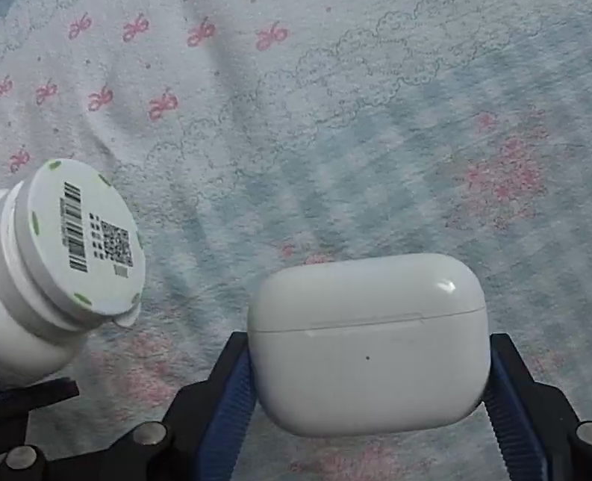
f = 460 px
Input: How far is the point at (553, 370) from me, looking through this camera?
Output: 0.184 m
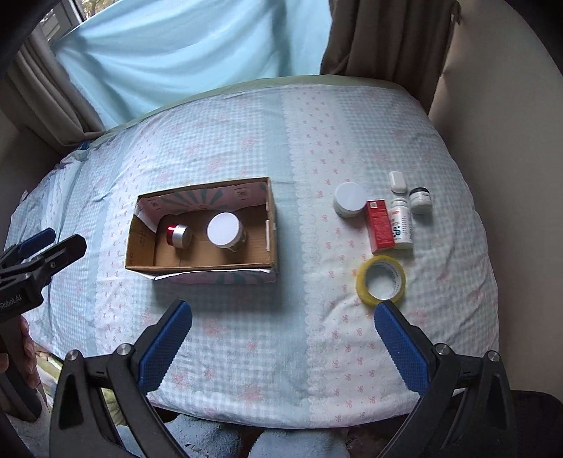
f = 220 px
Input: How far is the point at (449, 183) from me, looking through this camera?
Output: 0.435 m
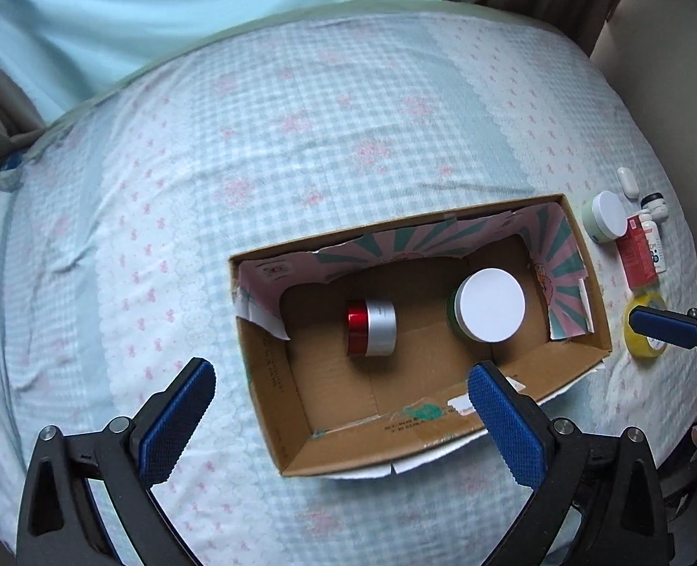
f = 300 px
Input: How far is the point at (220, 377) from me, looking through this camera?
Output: 0.285 m
